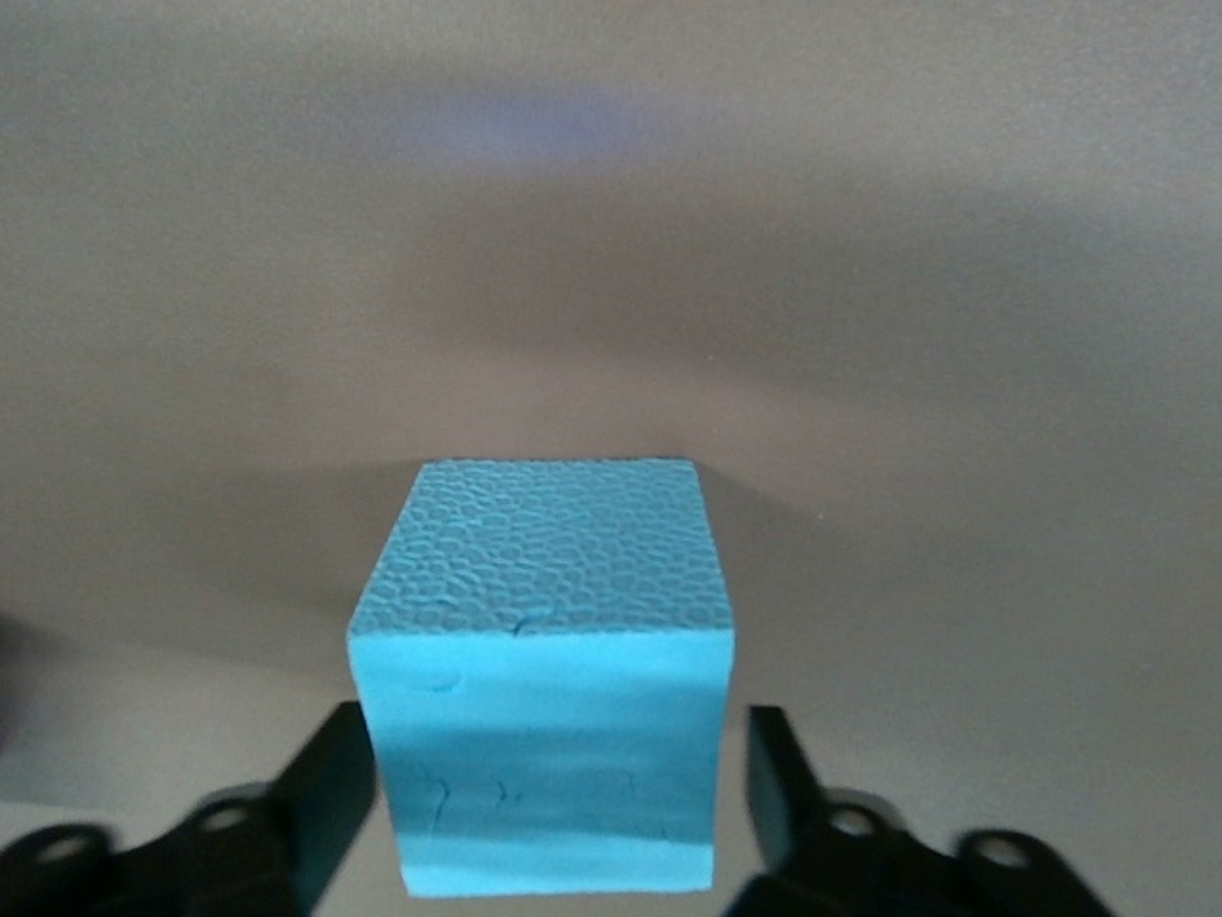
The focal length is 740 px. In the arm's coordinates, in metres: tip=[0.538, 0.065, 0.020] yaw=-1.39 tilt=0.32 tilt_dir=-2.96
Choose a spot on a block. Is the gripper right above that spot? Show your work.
Block: pixel (541, 635)
Spot straight below the gripper: (567, 730)
Error right in the image ≈ -0.001 m
Error up in the image ≈ 0.052 m
Image right, in the arm's axes = (cos(yaw), sin(yaw)) = (cos(-1.39), sin(-1.39)) = (0.180, -0.984)
Image up, in the arm's axes = (-sin(yaw), cos(yaw)) = (0.984, 0.180)
Move = error right × image right + error up × image up = -0.001 × (0.180, -0.984) + 0.052 × (0.984, 0.180) = (0.051, 0.010) m
Goal = tip + move = (0.538, 0.065) + (0.051, 0.010) = (0.589, 0.075) m
Length of the move = √(0.051² + 0.010²) = 0.052 m
Lined up (within 0.02 m)? 0.052 ≥ 0.02, so no
